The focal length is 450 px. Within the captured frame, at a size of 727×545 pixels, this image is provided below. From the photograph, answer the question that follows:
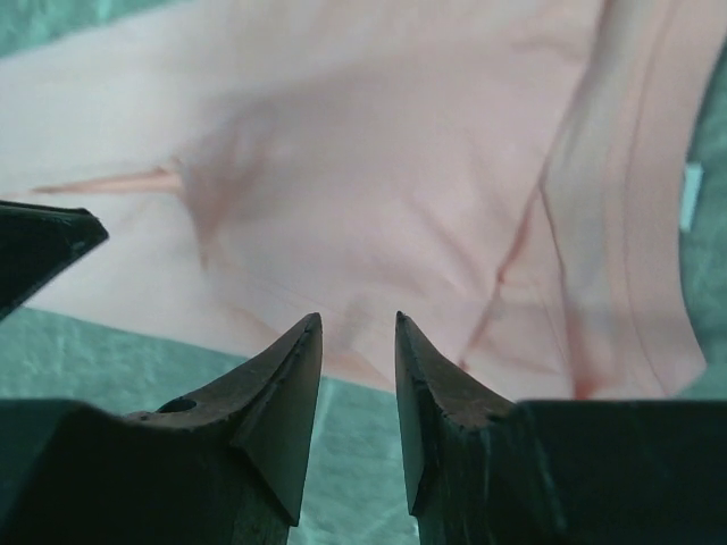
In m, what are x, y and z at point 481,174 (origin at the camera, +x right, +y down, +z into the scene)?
(0.051, -0.045, 0.210)

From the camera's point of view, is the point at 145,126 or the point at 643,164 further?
the point at 145,126

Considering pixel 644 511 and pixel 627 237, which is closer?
pixel 644 511

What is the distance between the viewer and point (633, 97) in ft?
0.582

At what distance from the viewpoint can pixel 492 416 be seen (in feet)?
0.222

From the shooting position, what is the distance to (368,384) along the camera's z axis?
10.17 inches

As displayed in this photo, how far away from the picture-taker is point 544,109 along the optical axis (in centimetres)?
19.4

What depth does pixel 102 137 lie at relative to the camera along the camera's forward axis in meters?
0.334

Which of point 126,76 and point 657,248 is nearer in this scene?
point 657,248

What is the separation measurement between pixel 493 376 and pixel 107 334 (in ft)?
1.066

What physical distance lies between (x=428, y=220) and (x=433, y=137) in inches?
1.60

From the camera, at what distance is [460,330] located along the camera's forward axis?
227 mm

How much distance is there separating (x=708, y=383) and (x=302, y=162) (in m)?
0.221

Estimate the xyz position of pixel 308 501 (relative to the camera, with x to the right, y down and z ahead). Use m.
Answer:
(-0.043, 0.154, 0.296)

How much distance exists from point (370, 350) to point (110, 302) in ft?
0.798

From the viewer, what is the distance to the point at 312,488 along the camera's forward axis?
292 millimetres

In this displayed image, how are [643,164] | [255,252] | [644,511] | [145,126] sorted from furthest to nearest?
1. [145,126]
2. [255,252]
3. [643,164]
4. [644,511]

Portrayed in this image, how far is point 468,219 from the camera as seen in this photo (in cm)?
21.6

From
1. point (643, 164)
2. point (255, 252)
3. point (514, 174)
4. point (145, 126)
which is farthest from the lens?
point (145, 126)

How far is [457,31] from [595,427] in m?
0.213

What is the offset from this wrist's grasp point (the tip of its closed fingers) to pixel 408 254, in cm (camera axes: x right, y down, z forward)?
(2.4, -2.6, 8.5)

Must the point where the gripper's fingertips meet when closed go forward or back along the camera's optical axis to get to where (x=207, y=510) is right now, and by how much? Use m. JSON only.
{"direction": "back", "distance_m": 0.090}

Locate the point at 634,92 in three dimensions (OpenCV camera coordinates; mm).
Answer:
(105, -71, 177)

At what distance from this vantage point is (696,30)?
0.165 meters

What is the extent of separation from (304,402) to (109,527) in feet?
0.266

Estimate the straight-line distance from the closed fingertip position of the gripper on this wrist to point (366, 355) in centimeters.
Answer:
11.1

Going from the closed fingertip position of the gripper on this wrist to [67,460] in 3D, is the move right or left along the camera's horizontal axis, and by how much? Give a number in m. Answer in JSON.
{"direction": "left", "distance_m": 0.018}
